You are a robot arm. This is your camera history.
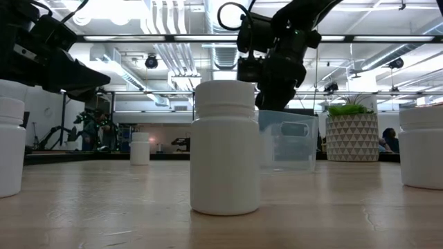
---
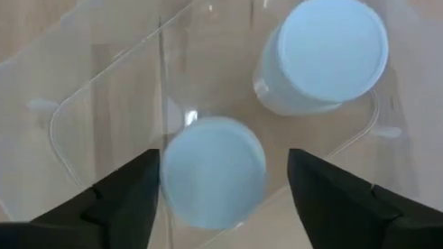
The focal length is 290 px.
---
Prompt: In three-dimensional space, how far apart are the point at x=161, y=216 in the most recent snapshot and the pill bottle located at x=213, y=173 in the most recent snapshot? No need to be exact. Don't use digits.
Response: Eight centimetres.

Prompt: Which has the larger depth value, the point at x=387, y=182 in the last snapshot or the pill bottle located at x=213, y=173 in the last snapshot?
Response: The point at x=387, y=182 in the last snapshot.

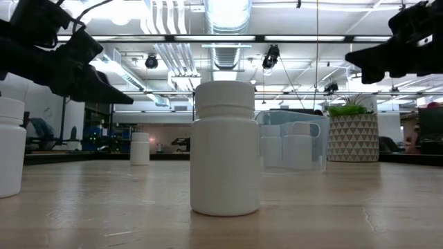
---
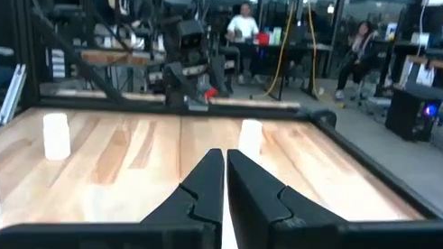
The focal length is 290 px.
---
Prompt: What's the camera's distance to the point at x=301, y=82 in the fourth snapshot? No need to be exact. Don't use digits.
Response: Four hundred fifty-nine centimetres.

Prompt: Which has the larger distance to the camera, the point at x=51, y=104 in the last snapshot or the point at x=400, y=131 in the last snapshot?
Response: The point at x=400, y=131 in the last snapshot.

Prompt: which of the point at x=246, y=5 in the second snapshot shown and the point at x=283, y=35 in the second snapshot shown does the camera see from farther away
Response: The point at x=246, y=5 in the second snapshot shown.

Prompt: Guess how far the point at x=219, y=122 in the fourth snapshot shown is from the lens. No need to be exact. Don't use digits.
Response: Seventy-five centimetres.

